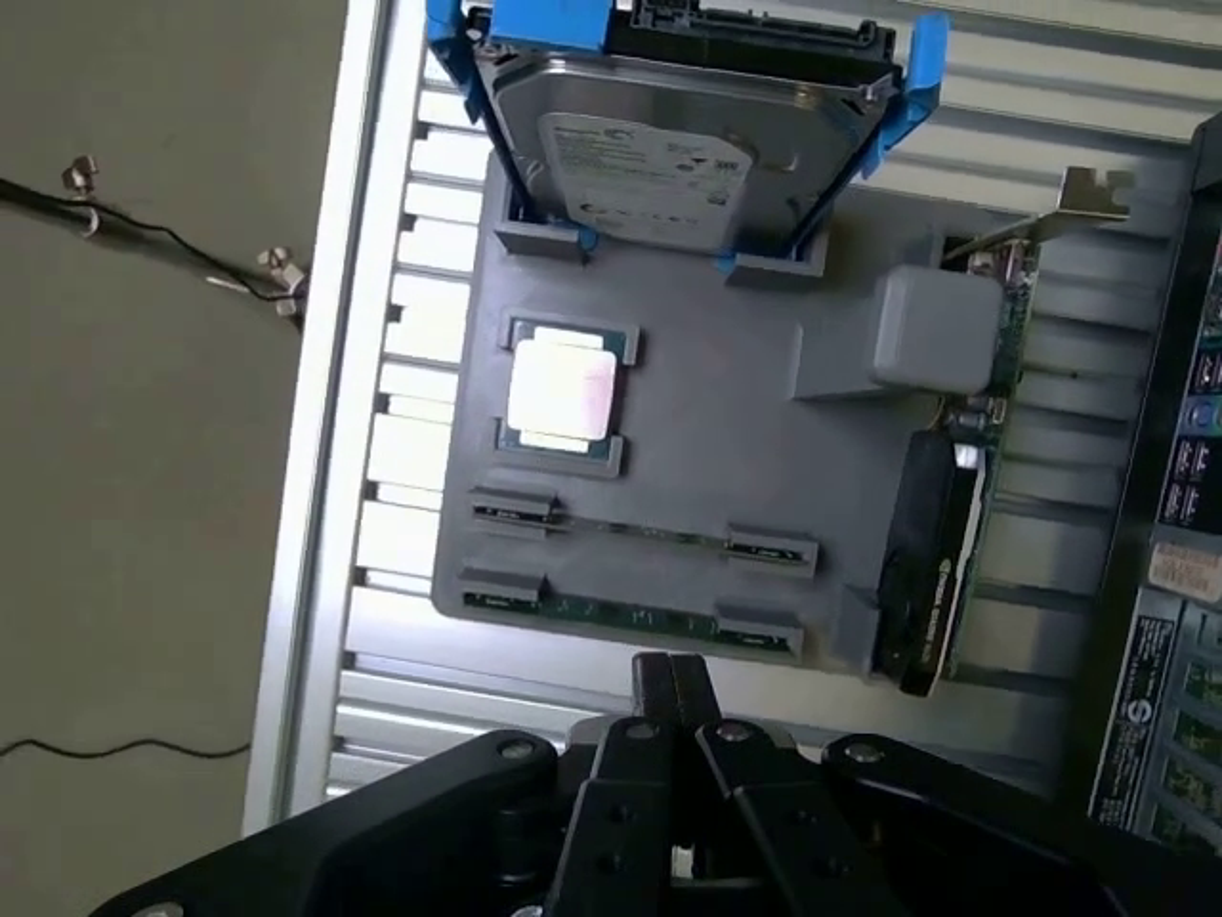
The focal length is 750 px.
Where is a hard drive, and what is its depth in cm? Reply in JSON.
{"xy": [694, 128], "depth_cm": 19.7}
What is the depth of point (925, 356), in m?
0.184
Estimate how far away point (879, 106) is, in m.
0.177
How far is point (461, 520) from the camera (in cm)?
33.3
